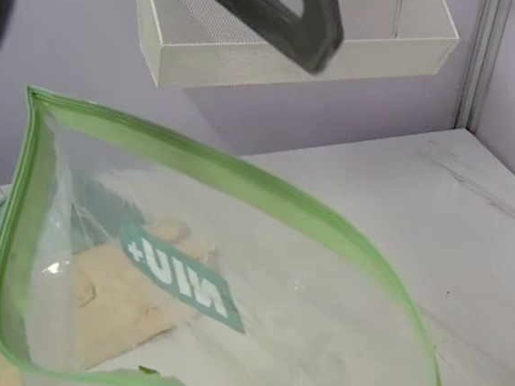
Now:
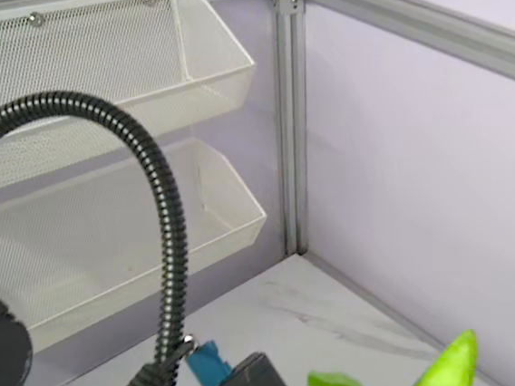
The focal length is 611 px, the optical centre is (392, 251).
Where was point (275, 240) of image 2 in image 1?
[446, 111]
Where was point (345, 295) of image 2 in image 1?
[505, 174]
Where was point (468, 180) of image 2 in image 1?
out of view
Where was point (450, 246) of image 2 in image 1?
out of view
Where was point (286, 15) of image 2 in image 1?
out of view
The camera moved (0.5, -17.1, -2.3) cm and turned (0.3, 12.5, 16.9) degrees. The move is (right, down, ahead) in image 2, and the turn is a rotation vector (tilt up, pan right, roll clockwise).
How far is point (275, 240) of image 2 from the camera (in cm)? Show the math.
In image 1: (446, 111)
Lens distortion: small, but non-square pixels can throw off triangulation
Depth by eye ≈ 96.7 cm
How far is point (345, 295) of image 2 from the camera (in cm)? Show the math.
In image 1: (505, 174)
Lens distortion: small, but non-square pixels can throw off triangulation
Depth by eye ≈ 89.7 cm
